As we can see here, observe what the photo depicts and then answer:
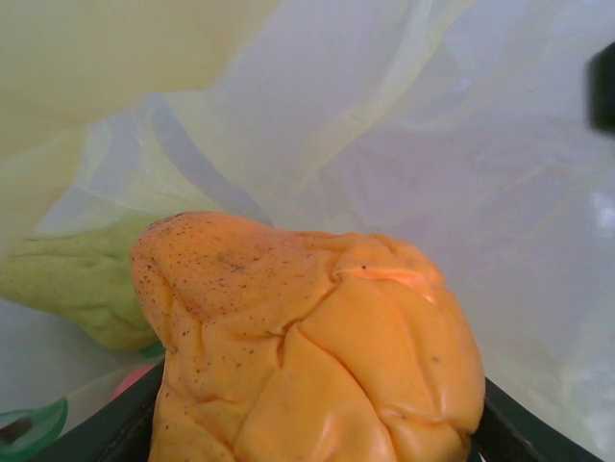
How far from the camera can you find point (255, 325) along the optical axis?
0.070 meters

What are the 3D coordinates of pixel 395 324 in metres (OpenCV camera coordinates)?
(0.016, 0.017, 0.068)

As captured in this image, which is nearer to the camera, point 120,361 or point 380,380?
point 380,380

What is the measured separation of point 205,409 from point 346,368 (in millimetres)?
25

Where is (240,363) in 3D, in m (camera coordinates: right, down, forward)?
(-0.012, 0.023, 0.067)

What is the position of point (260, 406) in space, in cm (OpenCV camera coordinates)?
(-0.7, 2.8, 6.2)

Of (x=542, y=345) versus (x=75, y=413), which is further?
(x=542, y=345)

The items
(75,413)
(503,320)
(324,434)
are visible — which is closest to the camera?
(324,434)

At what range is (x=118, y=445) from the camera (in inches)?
2.20

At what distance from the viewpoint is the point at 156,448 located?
64 mm

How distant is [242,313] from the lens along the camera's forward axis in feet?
0.237

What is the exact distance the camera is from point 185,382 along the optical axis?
6.8cm

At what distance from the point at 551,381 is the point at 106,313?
32.3cm

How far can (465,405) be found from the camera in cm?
6.6

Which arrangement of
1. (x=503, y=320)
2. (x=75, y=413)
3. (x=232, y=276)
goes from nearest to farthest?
1. (x=232, y=276)
2. (x=75, y=413)
3. (x=503, y=320)

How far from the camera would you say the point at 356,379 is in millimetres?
64

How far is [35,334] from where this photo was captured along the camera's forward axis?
0.618 ft

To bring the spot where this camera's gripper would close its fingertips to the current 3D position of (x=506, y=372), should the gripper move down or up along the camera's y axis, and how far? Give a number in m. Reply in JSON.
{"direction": "down", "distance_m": 0.073}

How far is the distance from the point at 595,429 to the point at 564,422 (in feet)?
0.095

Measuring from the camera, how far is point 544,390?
0.288m

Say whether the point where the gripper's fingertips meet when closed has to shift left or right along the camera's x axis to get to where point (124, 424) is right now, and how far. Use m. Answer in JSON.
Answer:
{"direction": "left", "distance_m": 0.030}

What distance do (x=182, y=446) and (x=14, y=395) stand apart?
16.3 cm

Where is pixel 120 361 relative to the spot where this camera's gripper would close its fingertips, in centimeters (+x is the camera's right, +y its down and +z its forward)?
(-9.8, 3.4, 9.9)

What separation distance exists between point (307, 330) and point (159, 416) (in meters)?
0.031

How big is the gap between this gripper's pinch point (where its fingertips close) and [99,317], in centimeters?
13.5

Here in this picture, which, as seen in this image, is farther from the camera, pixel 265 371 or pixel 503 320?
pixel 503 320

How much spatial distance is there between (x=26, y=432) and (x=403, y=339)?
0.184m
